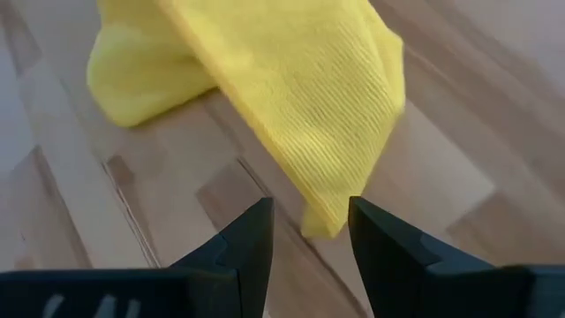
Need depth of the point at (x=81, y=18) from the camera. Approx. 9.3 inches
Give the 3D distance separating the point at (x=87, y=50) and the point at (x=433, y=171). Approx. 10.5 inches
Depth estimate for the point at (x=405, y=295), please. Approx. 2.6 inches
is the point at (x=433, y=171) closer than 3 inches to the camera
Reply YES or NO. NO
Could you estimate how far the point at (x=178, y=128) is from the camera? Approx. 7.5 inches
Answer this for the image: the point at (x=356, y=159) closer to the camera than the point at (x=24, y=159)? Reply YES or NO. YES
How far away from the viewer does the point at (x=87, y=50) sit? Approx. 8.9 inches
